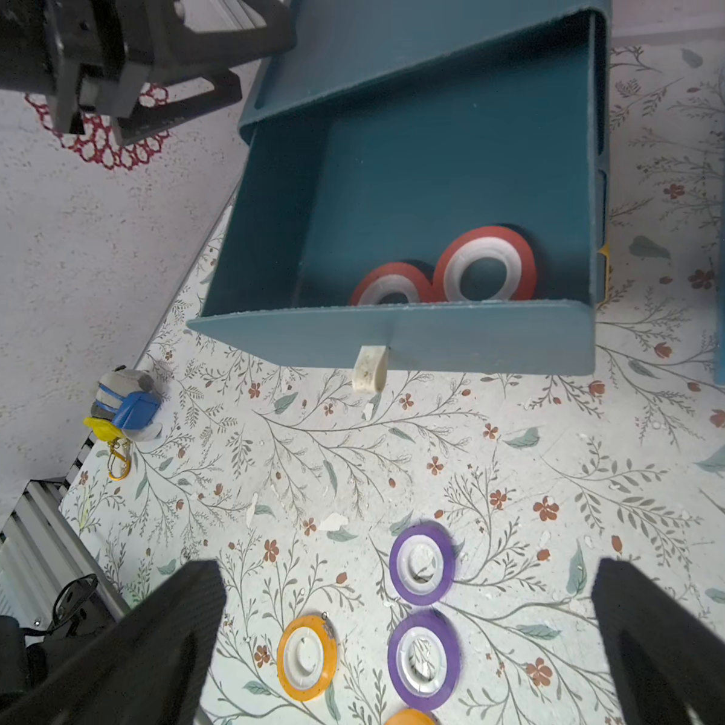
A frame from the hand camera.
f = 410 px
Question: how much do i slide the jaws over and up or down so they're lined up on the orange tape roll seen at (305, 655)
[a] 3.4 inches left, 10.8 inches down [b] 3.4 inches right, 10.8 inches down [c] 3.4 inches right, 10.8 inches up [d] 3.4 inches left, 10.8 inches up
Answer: a

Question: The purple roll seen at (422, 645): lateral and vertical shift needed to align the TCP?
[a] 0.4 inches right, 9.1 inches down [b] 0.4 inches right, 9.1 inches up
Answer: a

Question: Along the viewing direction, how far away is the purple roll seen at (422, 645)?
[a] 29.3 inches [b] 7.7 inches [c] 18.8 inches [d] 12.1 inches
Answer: d

